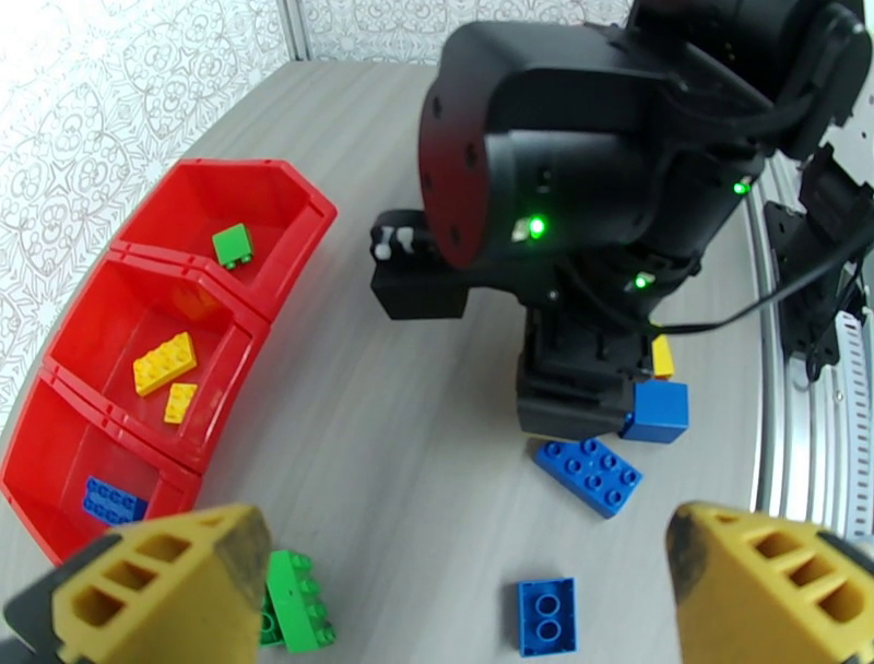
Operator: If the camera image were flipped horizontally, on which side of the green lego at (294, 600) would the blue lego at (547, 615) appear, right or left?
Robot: left
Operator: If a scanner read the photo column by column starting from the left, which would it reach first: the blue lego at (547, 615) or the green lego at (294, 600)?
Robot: the green lego
